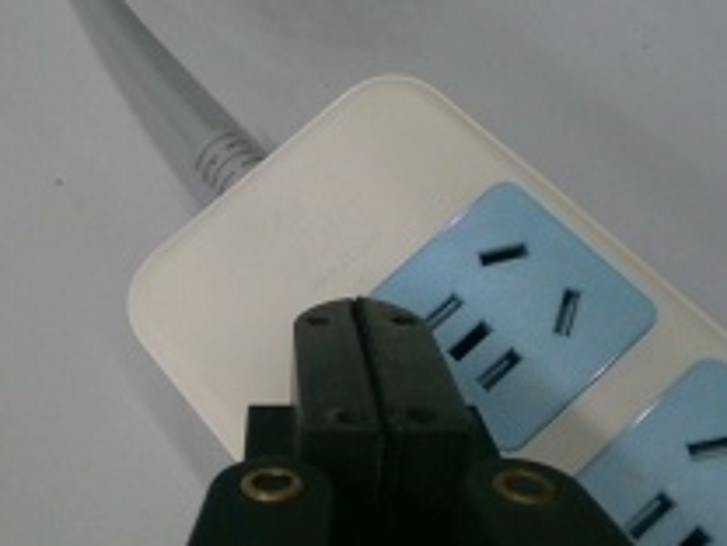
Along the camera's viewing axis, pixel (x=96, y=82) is 183mm out.
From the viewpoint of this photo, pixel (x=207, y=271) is 131mm away.
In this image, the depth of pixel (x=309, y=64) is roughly 179mm.
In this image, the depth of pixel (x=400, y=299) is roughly 126mm.
